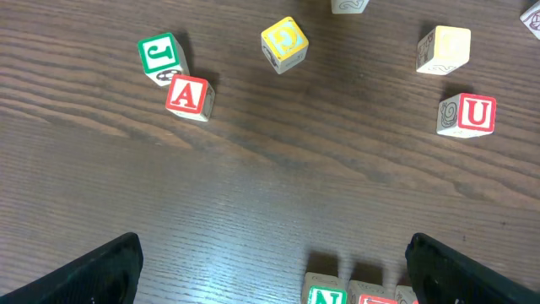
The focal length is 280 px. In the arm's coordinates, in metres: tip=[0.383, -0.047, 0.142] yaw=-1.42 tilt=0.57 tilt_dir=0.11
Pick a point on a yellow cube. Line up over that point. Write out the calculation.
Yellow cube: pixel (445, 46)
Going straight down, the gripper lands at: (266, 208)
Gap right in the image ≈ 0.146 m
Gap up in the image ≈ 0.138 m
Image right, in the arm's axes = (cos(yaw), sin(yaw)) = (cos(-1.42), sin(-1.42)) = (0.150, -0.989)
Image up, in the arm's axes = (-sin(yaw), cos(yaw)) = (0.989, 0.150)
Move = gap right × image right + gap up × image up = 0.146 × (0.150, -0.989) + 0.138 × (0.989, 0.150) = (0.158, -0.124) m
Goal = tip + move = (0.383, -0.047) + (0.158, -0.124) = (0.541, -0.171) m
Length of the move = √(0.158² + (-0.124)²) = 0.201 m
Lined up before moving (within 0.02 m)? 0.201 ≥ 0.02, so no
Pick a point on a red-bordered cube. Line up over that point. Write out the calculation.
Red-bordered cube: pixel (191, 94)
Going straight down, the gripper lands at: (266, 208)
Gap right in the image ≈ -0.063 m
Gap up in the image ≈ 0.093 m
Image right, in the arm's axes = (cos(yaw), sin(yaw)) = (cos(-1.42), sin(-1.42)) = (0.150, -0.989)
Image up, in the arm's axes = (-sin(yaw), cos(yaw)) = (0.989, 0.150)
Move = gap right × image right + gap up × image up = -0.063 × (0.150, -0.989) + 0.093 × (0.989, 0.150) = (0.083, 0.076) m
Goal = tip + move = (0.383, -0.047) + (0.083, 0.076) = (0.466, 0.029) m
Length of the move = √(0.083² + 0.076²) = 0.113 m
Lined up before moving (within 0.02 m)? 0.113 ≥ 0.02, so no
